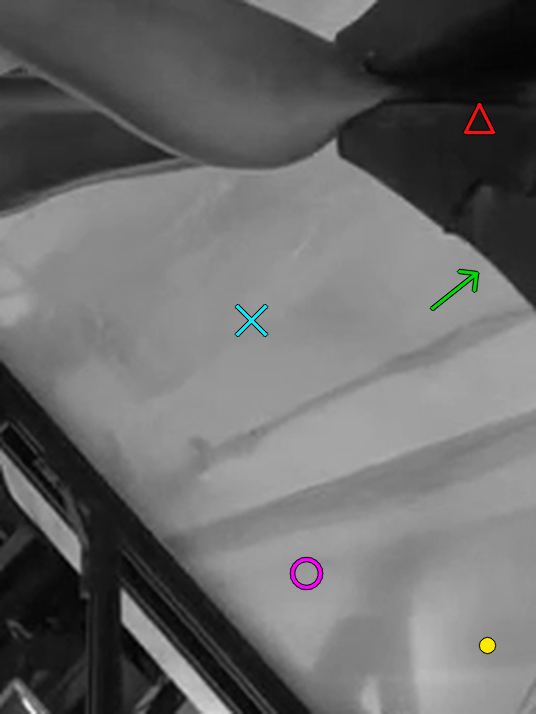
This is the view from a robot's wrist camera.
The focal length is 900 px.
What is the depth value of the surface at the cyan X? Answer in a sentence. Along the camera's viewing axis, the surface at the cyan X is 0.495m out.
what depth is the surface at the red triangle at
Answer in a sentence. The distance from the camera to the surface at the red triangle comes out to 0.069m.
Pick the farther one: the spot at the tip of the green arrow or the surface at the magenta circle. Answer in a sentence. Comparing how far the spot at the tip of the green arrow and the surface at the magenta circle are from the camera, the farther is the surface at the magenta circle.
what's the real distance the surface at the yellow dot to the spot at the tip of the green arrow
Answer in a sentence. Between the surface at the yellow dot and the spot at the tip of the green arrow, the distance is 0.265m.
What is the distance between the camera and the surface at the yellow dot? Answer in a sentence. Along the camera's viewing axis, the surface at the yellow dot is 0.564m out.
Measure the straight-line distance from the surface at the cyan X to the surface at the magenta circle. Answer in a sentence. The real-world distance between the surface at the cyan X and the surface at the magenta circle is approximately 0.215m.
